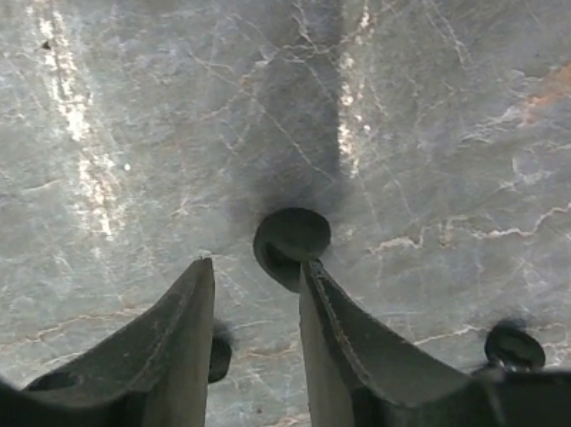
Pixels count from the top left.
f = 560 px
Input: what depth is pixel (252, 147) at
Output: Pixel (252, 147) sits about 156 millimeters away.
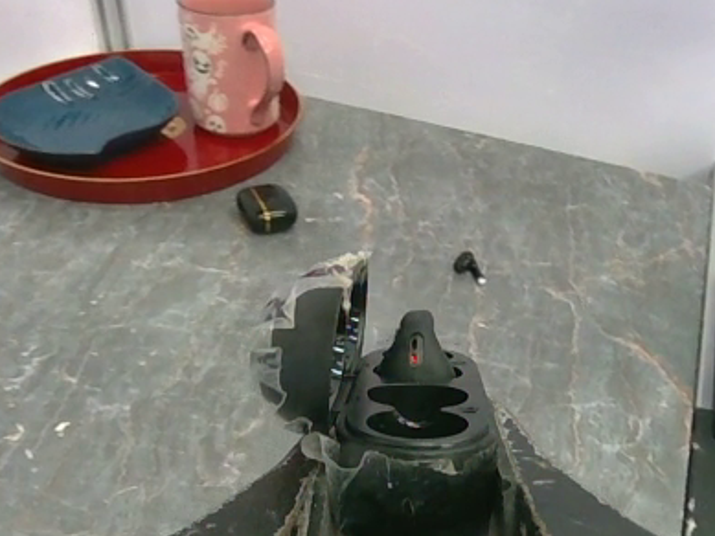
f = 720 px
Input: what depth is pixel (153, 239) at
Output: Pixel (153, 239) sits about 589 millimeters away.
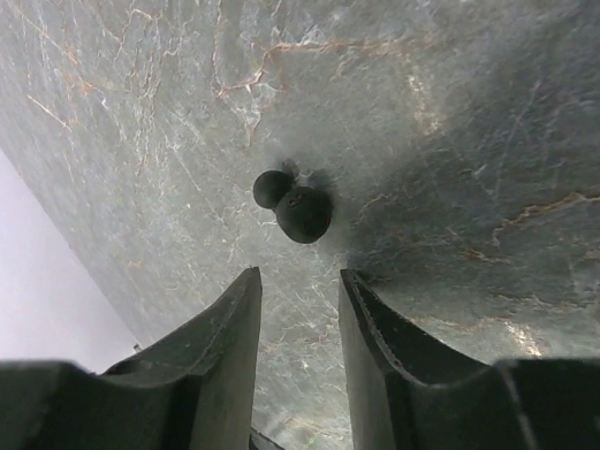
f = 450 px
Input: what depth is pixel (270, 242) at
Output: Pixel (270, 242) sits about 180 millimeters away.
